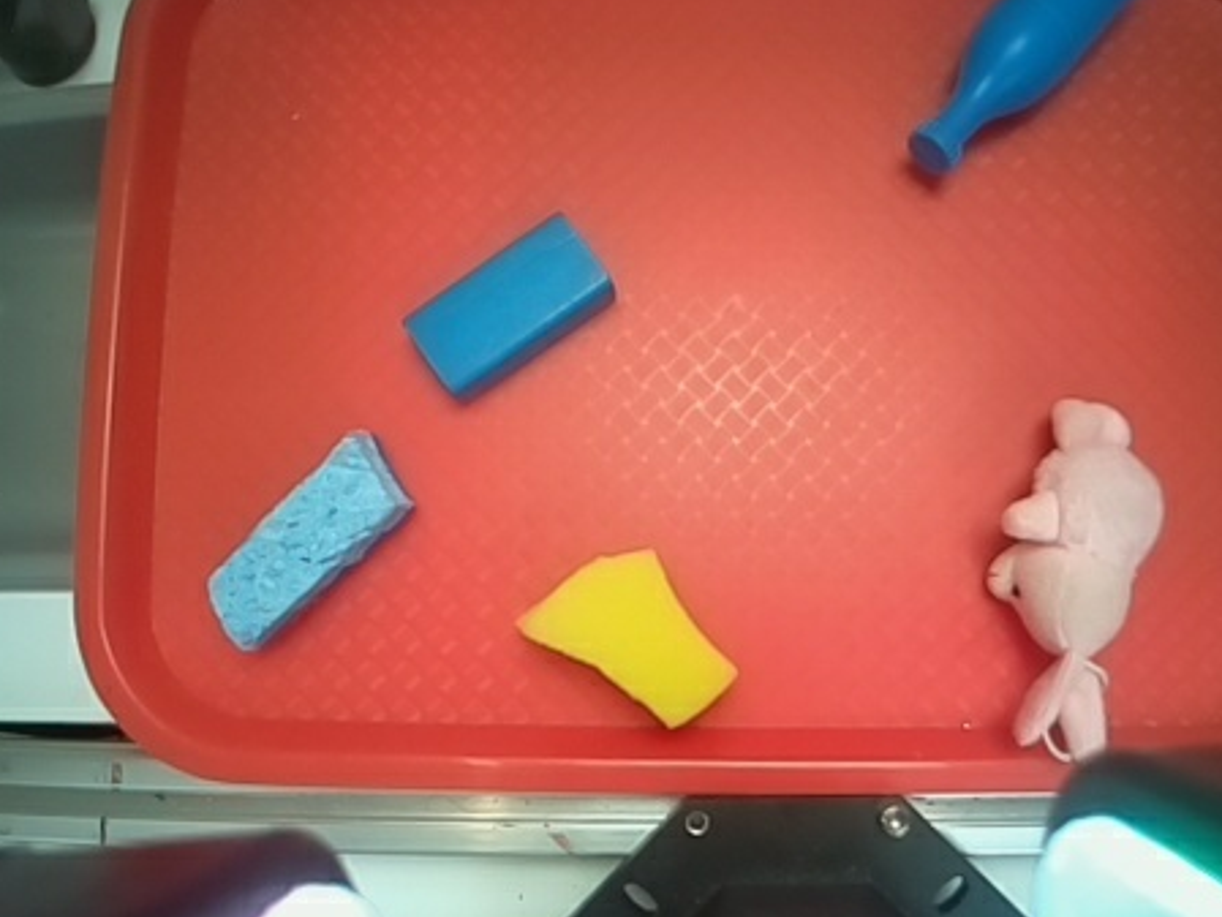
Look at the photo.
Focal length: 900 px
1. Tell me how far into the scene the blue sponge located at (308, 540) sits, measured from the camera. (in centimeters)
26.9 centimeters
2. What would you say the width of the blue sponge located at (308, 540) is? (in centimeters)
2.9 centimeters
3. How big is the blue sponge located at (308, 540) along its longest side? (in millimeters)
71 millimeters
